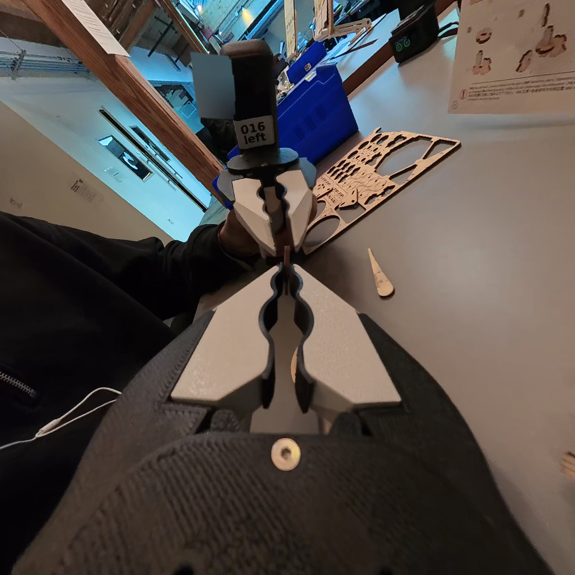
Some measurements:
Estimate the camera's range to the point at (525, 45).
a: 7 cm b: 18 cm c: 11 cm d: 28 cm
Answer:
b
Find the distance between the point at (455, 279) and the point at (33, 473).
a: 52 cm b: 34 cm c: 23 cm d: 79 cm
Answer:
b
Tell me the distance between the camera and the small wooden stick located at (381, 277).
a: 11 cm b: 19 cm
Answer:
b
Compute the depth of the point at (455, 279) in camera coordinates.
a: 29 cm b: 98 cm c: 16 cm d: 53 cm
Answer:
c
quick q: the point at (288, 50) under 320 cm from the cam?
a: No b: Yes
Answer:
b
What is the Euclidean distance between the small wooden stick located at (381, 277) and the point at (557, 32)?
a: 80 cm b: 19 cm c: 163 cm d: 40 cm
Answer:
b
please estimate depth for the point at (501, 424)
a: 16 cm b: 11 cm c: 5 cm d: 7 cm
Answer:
b
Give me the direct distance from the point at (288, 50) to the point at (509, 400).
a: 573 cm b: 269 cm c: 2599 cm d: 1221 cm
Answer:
b
